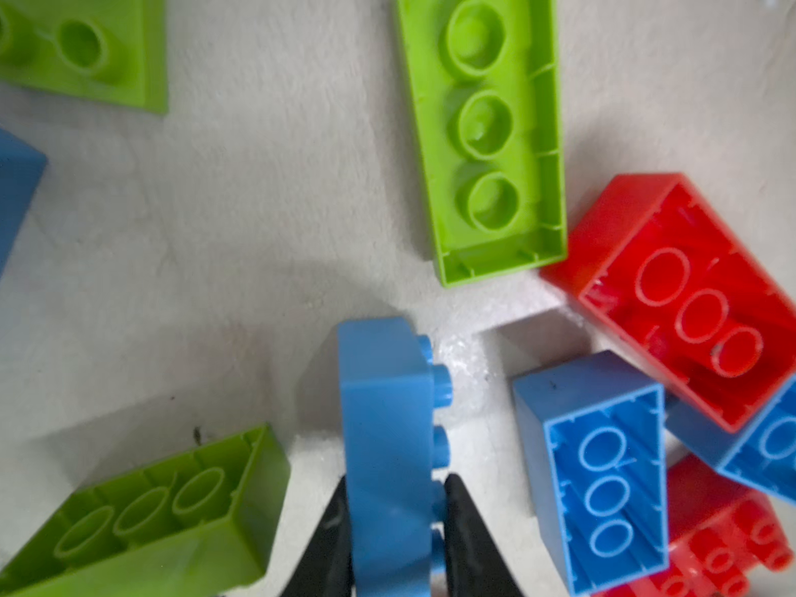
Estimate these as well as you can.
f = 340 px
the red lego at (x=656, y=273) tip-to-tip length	67mm
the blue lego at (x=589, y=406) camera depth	86mm
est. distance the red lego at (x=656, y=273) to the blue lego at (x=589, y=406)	35mm
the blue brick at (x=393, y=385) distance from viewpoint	68mm
